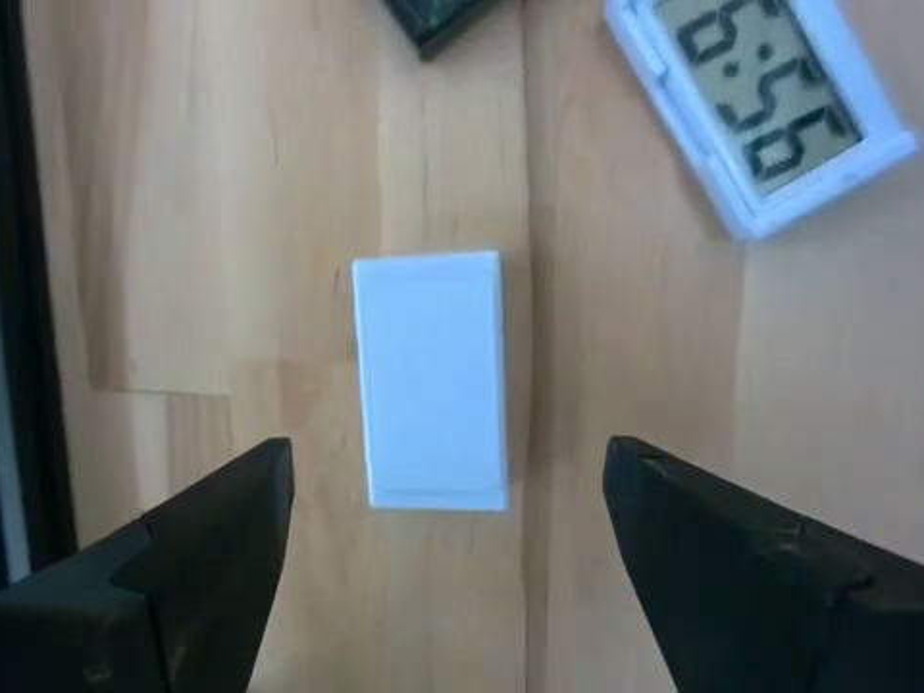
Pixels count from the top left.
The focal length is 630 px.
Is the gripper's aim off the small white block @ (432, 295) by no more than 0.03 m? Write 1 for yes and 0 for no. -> 1
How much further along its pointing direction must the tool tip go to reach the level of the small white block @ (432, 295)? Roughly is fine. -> That'd be 4 cm.
